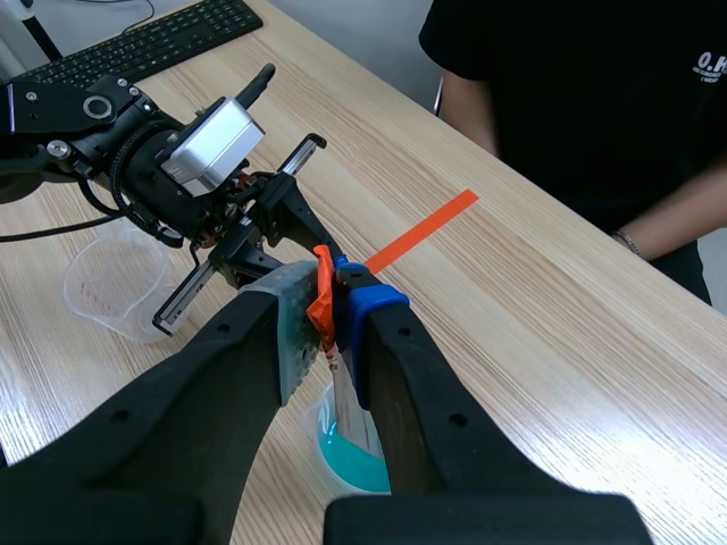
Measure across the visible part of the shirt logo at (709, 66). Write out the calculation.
Actual size ≈ 3.0 cm
Opposite edges: (709, 52), (709, 82)
Apparent size = 82 − 52 = 30 px
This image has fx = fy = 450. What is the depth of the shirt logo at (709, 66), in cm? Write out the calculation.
Distance = focal length × actual size ÷ apparent size = 450 × 3.0 ÷ 30 = 45.0 cm
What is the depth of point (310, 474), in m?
0.383
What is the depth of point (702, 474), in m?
0.366
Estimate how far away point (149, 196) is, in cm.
27.3
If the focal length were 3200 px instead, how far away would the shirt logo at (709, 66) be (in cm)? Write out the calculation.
Distance = focal length × actual size ÷ apparent size = 3200 × 3.0 ÷ 30 = 320.0 cm
